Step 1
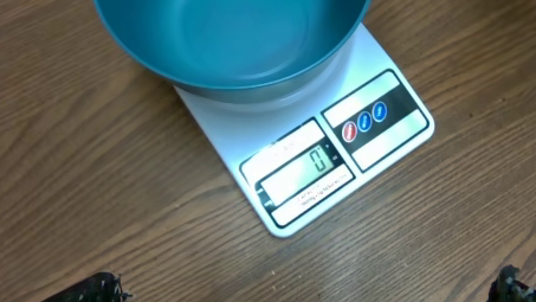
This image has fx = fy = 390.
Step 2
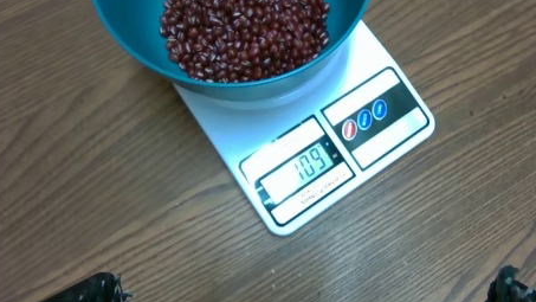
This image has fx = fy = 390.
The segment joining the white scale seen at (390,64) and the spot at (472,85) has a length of 3.1 in.
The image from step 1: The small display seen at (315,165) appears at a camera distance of 11.0 in.
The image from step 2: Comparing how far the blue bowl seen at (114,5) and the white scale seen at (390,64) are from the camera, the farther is the white scale.
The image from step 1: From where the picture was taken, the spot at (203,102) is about 11.6 in away.
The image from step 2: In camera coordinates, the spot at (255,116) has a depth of 11.3 in.
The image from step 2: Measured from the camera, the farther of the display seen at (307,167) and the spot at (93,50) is the spot at (93,50).
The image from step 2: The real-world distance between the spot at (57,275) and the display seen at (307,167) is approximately 7.7 in.
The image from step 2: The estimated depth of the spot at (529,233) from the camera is 10.7 in.
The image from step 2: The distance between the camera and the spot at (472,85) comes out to 12.1 in.
